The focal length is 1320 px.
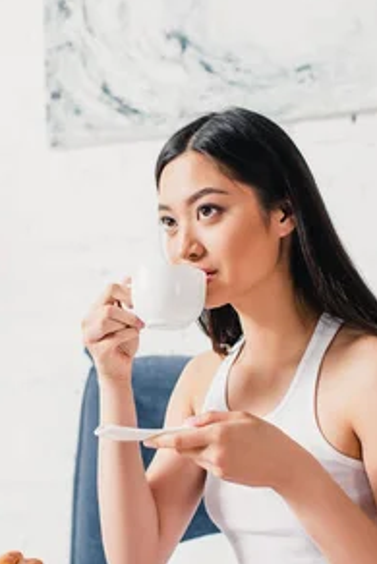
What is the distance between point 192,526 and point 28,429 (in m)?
0.61

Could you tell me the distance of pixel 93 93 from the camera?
2.84m

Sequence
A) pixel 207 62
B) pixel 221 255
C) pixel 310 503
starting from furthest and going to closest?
pixel 207 62
pixel 221 255
pixel 310 503

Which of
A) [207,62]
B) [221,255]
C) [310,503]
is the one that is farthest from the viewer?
[207,62]

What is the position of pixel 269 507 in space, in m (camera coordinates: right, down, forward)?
(0.10, 0.27, 1.59)

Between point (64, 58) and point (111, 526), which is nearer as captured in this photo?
point (111, 526)

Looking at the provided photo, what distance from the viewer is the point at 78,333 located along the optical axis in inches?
113

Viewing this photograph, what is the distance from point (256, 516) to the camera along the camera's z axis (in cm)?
161

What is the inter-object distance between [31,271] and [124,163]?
32 cm

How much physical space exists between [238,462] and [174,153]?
1.77 feet

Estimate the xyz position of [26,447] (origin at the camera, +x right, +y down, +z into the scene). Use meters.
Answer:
(-0.36, 0.36, 2.90)

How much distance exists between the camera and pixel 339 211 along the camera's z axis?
2.64m

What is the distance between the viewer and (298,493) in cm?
137

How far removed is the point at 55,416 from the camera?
288 cm

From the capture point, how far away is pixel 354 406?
5.08 ft

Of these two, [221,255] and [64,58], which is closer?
[221,255]

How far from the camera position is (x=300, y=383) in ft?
5.35

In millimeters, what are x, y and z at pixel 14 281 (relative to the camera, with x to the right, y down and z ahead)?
(-387, -2, 2935)

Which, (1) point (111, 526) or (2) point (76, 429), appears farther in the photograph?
(2) point (76, 429)

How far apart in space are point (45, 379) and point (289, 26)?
0.92 metres

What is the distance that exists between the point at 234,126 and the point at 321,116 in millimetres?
999

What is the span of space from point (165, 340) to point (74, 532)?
453 mm

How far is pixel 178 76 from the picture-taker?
9.05 feet
